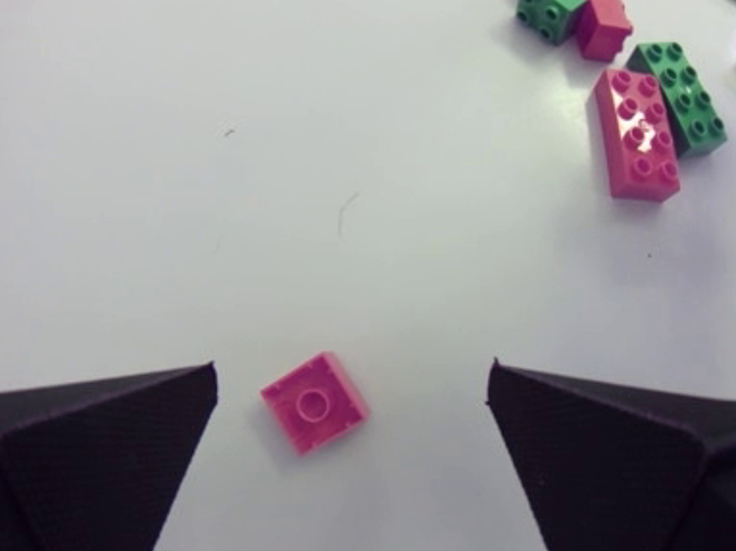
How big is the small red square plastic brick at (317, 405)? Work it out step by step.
Real span ≈ 3.0 cm
Edges: (295, 371), (335, 434)
Span in the image = √((335 − 295)² + (434 − 371)²) = 75 px
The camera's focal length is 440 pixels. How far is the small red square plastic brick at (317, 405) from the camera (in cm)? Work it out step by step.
Depth = focal length × real span ÷ span in the image = 440 × 3.0 ÷ 75 = 17.6 cm
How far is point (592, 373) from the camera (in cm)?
16.7
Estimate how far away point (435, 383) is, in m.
0.178
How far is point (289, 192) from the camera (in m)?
0.205
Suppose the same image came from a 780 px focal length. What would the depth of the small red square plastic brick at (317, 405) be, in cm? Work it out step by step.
Depth = focal length × real span ÷ span in the image = 780 × 3.0 ÷ 75 = 31.2 cm
